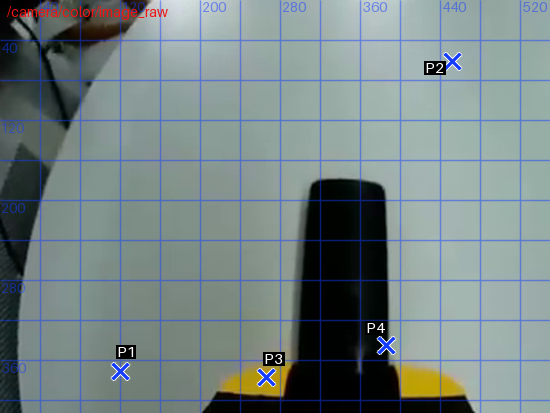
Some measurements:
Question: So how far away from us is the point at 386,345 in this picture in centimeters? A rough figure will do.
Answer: approximately 10cm

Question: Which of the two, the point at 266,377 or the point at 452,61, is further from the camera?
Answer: the point at 452,61

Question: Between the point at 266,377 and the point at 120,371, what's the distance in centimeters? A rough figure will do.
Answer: approximately 10cm

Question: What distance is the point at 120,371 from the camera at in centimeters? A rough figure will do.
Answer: approximately 14cm

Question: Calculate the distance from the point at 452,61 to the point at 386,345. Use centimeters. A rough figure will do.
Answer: approximately 22cm

